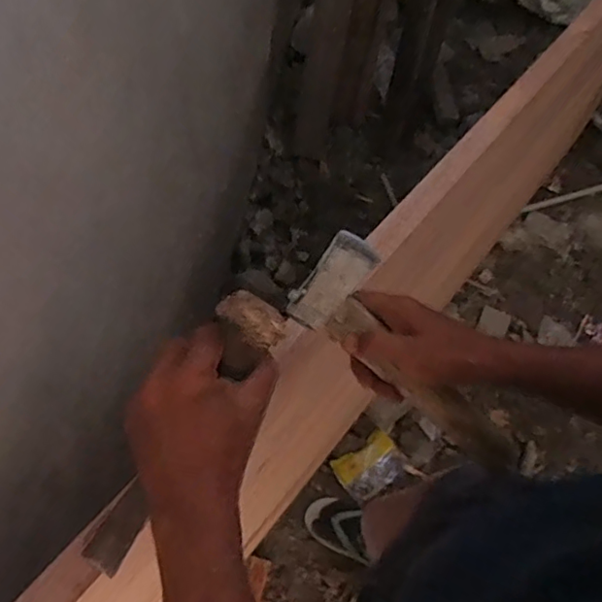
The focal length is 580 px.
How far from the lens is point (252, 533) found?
4.401 ft

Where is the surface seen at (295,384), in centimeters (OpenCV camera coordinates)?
(-1.4, 21.7, 148.8)

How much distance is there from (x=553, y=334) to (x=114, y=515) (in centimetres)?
160.3

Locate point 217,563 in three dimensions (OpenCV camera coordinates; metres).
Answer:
(-0.053, 0.165, 0.363)

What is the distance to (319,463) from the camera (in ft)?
4.83

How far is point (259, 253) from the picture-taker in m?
1.72

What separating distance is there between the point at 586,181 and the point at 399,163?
75.3 cm

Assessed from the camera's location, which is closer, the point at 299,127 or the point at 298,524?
the point at 298,524

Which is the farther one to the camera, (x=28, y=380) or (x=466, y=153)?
(x=466, y=153)

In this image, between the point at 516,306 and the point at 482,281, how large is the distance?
132 mm

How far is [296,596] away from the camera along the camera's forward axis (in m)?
1.31

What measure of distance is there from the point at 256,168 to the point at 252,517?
3.389ft

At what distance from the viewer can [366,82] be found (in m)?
1.92

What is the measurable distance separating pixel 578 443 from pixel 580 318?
4.838 feet

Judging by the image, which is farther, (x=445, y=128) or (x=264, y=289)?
(x=445, y=128)

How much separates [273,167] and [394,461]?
96.6 centimetres

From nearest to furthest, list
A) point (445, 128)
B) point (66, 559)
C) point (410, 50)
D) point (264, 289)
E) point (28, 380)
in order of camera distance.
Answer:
point (66, 559), point (28, 380), point (264, 289), point (410, 50), point (445, 128)

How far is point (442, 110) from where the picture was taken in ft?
6.98

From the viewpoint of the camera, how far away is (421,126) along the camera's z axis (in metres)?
2.10

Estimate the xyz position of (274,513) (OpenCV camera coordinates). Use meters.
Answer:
(-0.064, 0.509, 1.383)

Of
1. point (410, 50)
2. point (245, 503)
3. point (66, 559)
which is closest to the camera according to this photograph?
point (66, 559)

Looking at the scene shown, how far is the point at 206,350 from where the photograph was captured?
394mm

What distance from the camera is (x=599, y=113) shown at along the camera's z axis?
8.011ft
